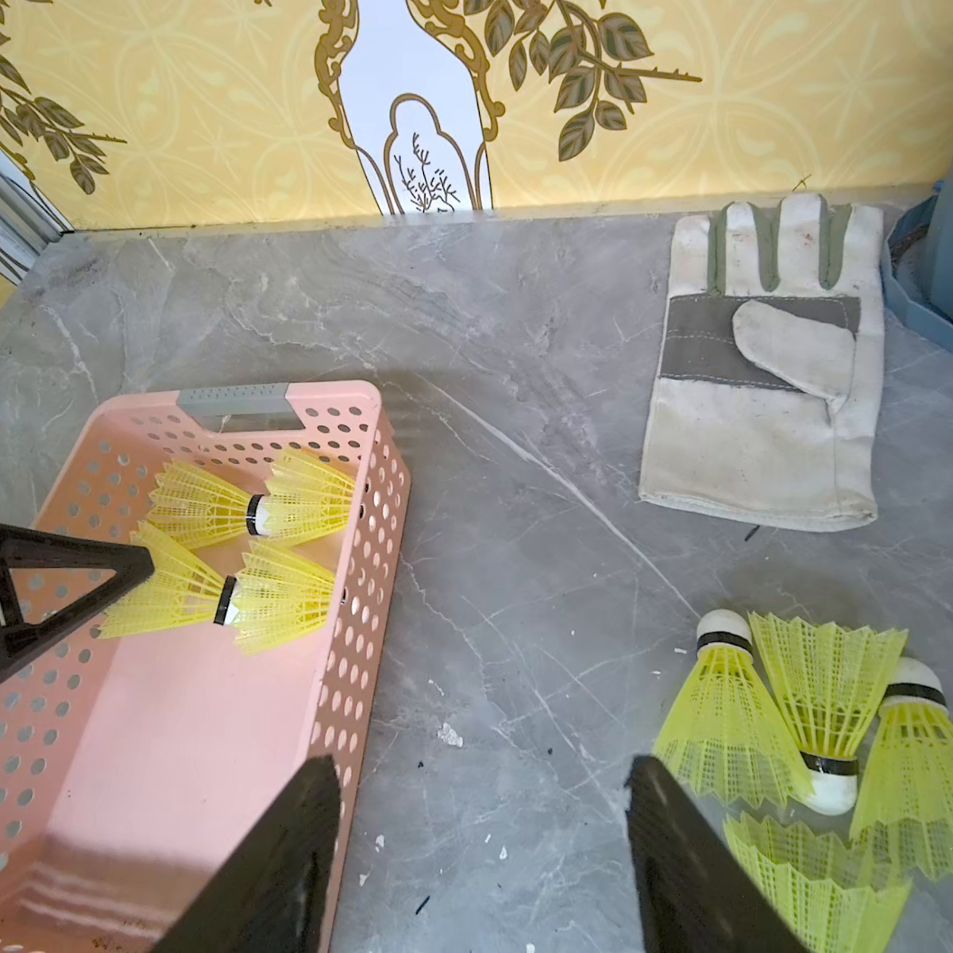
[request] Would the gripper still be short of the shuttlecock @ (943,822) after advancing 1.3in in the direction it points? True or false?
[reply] True.
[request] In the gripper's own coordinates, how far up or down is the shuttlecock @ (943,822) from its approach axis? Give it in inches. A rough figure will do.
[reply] 4in down.
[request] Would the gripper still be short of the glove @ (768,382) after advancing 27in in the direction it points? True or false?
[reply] False.
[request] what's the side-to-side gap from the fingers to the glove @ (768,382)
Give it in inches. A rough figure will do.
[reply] 8in right.
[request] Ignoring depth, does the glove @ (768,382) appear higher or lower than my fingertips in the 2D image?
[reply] Higher.
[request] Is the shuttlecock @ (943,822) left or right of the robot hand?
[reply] Right.
